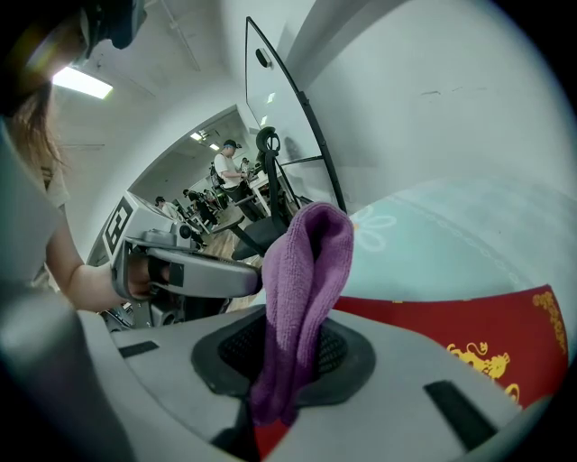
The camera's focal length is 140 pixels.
Ranking the point at 276,281 and the point at 271,224 by distance from the camera, which comes out farther? Tell me briefly.
The point at 271,224 is farther.

The point at 276,281 and the point at 197,144: distance? Tell me briefly.
The distance is about 519.7 centimetres.

I need to know which of the point at 174,162 and the purple cloth at 311,262 is farther from the camera. Tell me briefly.
The point at 174,162 is the farther one.

In the actual world, the purple cloth at 311,262 is how far from the point at 174,162? Tell me briefly.
Somewhere around 538.6 centimetres.

Range to the point at 406,152? Tell me briefly.
That's 44.1 centimetres.

Quick check: how far is the point at 356,175 from the point at 406,152? Tell me briefly.
Close to 43.2 centimetres.

